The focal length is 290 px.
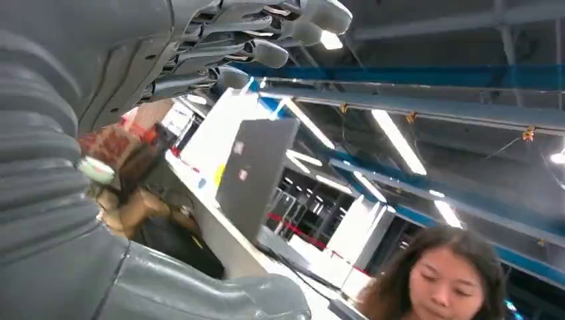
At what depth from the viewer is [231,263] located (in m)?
0.733
